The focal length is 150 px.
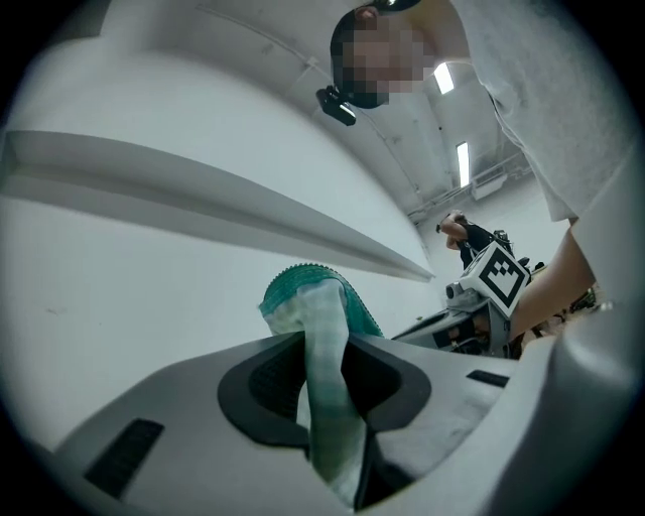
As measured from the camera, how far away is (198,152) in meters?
0.33

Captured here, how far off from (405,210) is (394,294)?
114.58 inches

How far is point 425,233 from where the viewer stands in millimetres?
3912

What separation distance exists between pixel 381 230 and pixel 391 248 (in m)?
0.17

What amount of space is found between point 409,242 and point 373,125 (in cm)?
168.2

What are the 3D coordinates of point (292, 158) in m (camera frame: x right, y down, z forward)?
(-0.144, -0.500, 0.684)

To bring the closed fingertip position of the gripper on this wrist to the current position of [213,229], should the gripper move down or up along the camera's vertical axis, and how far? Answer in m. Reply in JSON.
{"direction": "up", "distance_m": 0.150}

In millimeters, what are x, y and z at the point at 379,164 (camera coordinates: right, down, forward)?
(957, -1526, 2184)

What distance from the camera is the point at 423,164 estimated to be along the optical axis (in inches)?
92.66

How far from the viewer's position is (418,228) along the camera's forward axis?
4.06m

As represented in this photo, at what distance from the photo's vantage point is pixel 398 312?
123.9 centimetres

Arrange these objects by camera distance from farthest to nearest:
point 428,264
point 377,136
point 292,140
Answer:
point 428,264, point 377,136, point 292,140

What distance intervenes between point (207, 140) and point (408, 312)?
1.96m

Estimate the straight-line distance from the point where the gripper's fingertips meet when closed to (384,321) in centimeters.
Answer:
107.6

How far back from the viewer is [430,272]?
2798 millimetres

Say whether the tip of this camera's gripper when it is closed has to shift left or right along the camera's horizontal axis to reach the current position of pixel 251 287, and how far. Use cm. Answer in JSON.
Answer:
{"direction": "left", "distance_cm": 24.1}

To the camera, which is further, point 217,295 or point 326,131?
point 326,131

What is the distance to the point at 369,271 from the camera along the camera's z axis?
1.12m

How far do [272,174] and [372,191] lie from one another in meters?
1.42

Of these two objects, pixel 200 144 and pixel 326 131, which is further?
pixel 326 131

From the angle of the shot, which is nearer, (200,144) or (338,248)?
(200,144)

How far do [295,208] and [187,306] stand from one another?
1.661 feet

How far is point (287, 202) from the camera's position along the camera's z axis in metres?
0.56

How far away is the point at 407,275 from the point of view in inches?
75.30

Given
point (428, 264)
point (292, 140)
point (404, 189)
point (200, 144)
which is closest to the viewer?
point (200, 144)

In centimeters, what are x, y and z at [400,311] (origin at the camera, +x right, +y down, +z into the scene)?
(73.8, 50.9, 127.6)

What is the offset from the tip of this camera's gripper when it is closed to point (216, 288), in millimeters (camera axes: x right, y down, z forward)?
(-322, 41, 287)
